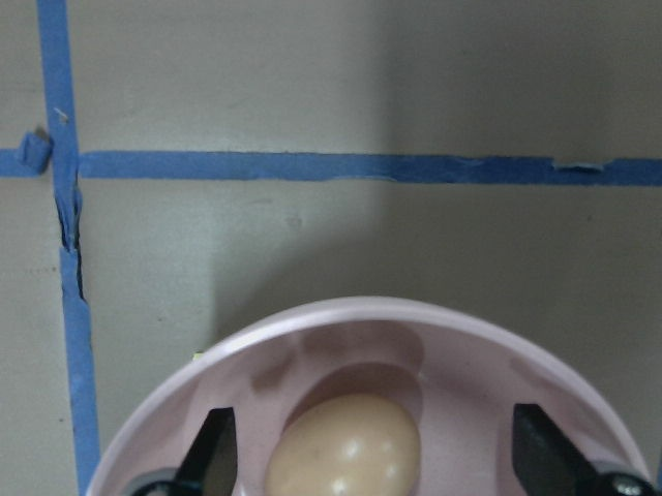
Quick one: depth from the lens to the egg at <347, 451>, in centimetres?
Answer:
14.7
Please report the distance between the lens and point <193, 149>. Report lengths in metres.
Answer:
0.171
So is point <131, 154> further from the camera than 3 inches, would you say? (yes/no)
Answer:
Yes
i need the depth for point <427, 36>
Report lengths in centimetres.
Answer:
16.6
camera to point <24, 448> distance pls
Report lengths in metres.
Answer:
0.190
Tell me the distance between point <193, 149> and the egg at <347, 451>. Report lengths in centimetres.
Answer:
11.4
